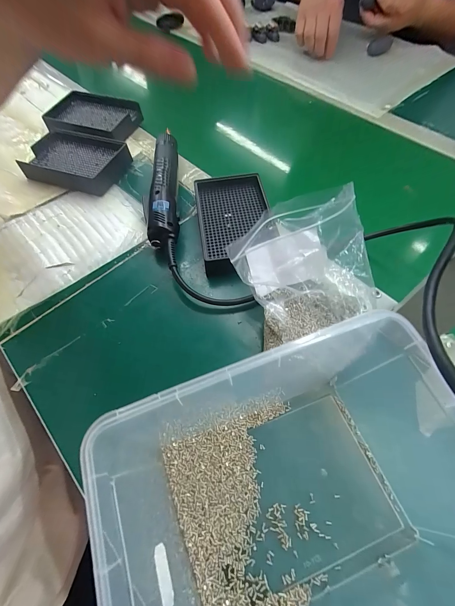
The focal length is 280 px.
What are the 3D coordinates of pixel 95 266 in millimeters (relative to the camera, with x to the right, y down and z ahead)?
(-162, -45, 340)

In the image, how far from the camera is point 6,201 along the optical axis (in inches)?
15.88

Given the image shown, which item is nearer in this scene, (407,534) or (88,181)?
(407,534)

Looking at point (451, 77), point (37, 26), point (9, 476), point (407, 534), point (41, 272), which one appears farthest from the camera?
point (451, 77)

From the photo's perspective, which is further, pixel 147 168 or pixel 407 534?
pixel 147 168

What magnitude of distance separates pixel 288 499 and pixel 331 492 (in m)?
0.04

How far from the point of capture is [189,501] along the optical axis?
209 mm

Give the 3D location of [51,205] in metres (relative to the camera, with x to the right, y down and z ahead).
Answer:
(-0.249, -0.138, 0.390)

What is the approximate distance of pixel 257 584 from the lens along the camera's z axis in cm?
19.3

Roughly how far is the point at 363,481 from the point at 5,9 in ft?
1.30

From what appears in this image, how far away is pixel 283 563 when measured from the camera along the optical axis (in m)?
0.20

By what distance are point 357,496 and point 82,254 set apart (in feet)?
1.23

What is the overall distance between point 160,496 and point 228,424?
72 mm

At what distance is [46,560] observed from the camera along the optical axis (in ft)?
1.02

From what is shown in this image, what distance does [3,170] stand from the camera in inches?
17.08

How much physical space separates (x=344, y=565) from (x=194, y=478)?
0.12 m

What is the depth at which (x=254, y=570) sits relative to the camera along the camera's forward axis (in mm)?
197

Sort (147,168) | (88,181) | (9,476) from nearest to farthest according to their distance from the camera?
(9,476) < (88,181) < (147,168)

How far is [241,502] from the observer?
21.5 centimetres

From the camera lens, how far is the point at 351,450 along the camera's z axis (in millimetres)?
233

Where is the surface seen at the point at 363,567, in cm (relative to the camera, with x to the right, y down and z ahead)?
(9.8, 19.2, 20.0)

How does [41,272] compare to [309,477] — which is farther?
[41,272]

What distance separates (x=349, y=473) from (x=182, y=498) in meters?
0.13
